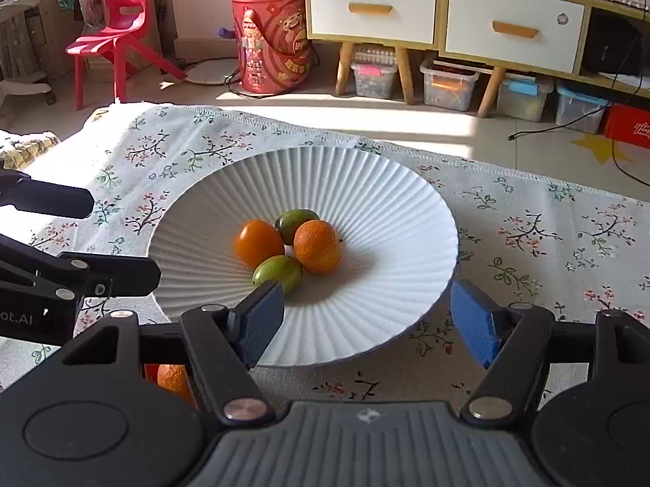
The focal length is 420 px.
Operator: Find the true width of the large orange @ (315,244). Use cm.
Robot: ~3.0 cm
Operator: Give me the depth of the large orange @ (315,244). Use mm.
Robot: ~268 mm
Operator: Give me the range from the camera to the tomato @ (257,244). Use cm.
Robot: ~27.4 cm
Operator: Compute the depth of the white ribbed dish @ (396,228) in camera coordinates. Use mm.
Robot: ~298 mm
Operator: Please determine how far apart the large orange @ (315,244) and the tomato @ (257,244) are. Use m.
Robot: ~0.042 m
